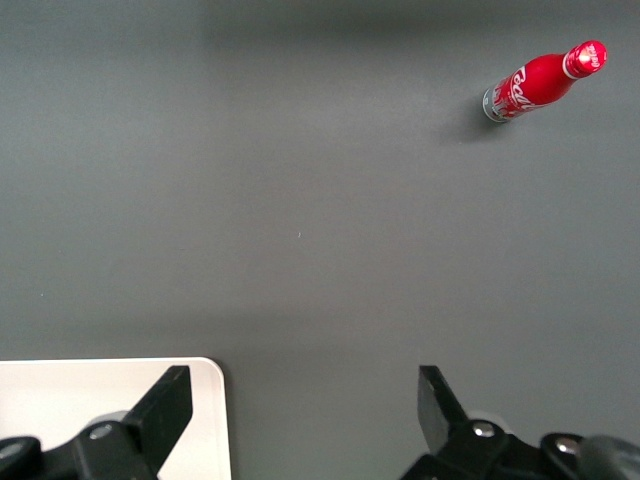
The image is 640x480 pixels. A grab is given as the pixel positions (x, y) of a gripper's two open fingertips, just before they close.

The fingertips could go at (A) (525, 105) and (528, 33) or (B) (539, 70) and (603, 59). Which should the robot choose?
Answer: B

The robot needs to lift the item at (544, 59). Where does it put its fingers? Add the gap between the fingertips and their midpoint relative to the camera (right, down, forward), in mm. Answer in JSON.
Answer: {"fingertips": [[569, 34], [571, 99]], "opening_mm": 60, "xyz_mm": [233, -165, 362]}

